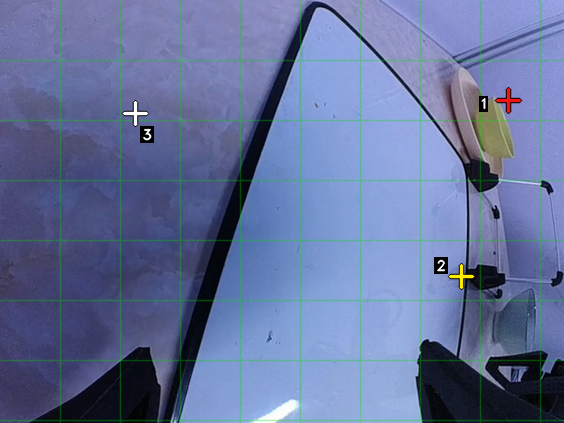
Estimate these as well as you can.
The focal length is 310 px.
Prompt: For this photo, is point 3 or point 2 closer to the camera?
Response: point 3

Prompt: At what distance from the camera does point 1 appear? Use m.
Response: 0.528

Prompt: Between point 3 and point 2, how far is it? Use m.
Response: 0.348

